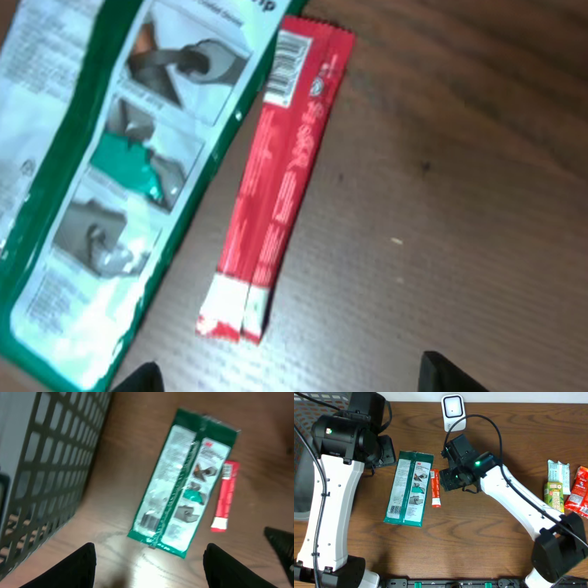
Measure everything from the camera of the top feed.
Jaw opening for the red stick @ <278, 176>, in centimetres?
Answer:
2.9
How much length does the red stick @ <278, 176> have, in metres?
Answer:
0.154
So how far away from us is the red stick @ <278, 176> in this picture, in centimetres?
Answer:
21.0
